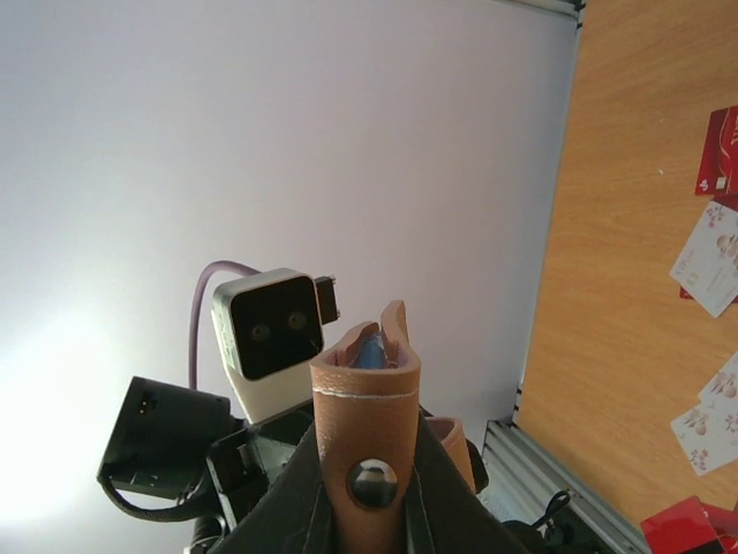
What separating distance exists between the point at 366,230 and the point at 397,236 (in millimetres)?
52

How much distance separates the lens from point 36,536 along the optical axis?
2.201 ft

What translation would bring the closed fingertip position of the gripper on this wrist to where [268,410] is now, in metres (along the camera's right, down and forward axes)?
(-0.046, 0.030, 0.115)

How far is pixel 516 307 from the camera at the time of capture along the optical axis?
796 mm

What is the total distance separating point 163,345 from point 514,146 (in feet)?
2.118

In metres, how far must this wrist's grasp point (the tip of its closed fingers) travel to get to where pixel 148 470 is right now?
0.197

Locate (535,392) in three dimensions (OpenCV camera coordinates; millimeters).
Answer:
(263, 184, 698)

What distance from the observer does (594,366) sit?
22.84 inches

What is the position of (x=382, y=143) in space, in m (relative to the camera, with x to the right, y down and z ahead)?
(0.026, -0.205, 0.715)

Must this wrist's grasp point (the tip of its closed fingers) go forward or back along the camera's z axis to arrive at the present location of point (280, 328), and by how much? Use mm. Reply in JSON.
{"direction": "forward", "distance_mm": 112}

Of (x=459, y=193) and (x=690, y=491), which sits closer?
(x=690, y=491)

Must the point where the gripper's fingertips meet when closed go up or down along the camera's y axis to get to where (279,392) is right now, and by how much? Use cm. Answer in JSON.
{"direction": "down", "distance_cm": 2.2}

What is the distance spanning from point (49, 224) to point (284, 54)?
409 mm

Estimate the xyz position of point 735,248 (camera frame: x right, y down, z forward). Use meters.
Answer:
(0.341, -0.023, 0.414)

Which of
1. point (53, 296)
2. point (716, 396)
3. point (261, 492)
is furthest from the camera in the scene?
point (53, 296)

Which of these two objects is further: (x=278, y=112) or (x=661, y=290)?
(x=278, y=112)

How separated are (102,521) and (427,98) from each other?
2.726ft

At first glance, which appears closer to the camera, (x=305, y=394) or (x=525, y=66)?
(x=305, y=394)

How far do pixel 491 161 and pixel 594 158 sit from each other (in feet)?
0.559

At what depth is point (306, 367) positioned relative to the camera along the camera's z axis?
217mm

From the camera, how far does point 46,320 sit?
2.084 feet

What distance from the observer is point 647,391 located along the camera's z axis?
49.4 centimetres

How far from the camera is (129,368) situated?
67.2 centimetres

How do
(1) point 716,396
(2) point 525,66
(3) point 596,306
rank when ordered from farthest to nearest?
(2) point 525,66, (3) point 596,306, (1) point 716,396

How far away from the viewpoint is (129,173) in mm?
635

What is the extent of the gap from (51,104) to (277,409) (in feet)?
2.018

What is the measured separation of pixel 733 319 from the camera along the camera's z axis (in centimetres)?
41.1
